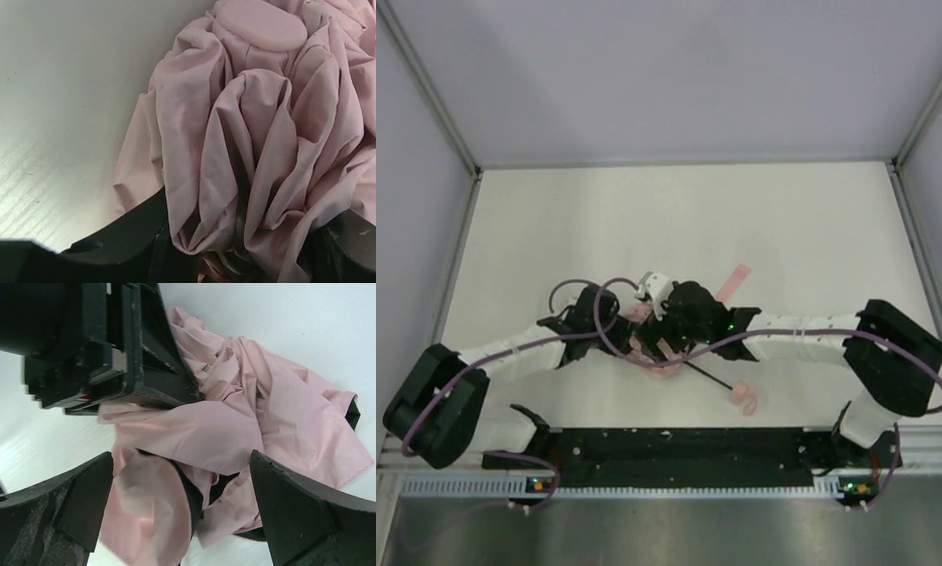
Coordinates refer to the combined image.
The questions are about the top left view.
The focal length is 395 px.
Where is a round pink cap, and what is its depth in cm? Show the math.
Location: (262, 25)
Edge pixels: (223, 6), (302, 44)
Size in the image = √((302 − 223)² + (44 − 6)²) = 88 px
Actual size ≈ 2.5 cm
Depth = focal length × actual size ÷ size in the image = 395 × 2.5 ÷ 88 = 11.2 cm
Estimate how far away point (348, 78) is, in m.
0.10
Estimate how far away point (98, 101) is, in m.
0.13
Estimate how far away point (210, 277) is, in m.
0.11
